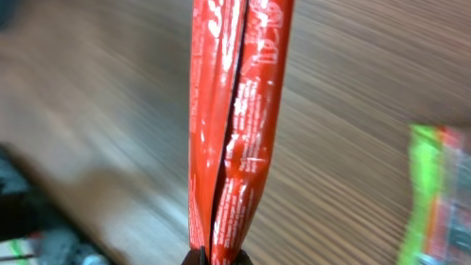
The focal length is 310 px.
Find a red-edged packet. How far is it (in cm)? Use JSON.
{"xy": [242, 10], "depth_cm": 7.1}
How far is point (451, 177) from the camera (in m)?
0.214
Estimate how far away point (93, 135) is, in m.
0.394
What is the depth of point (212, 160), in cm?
7.9
